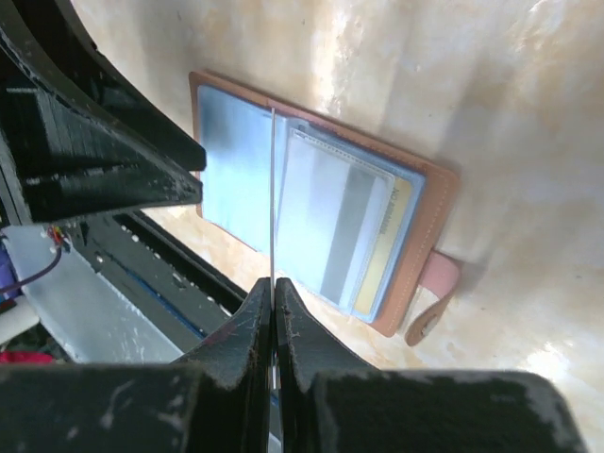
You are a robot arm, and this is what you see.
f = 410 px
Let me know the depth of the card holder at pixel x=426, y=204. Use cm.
Approximately 17.9 centimeters.
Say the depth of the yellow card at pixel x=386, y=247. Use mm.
Approximately 195 millimeters.
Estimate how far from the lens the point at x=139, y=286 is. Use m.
Approximately 0.430 meters.
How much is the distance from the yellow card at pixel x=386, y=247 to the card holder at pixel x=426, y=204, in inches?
Approximately 1.1 inches.
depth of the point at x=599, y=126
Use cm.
Approximately 13.3 centimeters.
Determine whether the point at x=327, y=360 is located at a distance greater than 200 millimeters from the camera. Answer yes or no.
No.
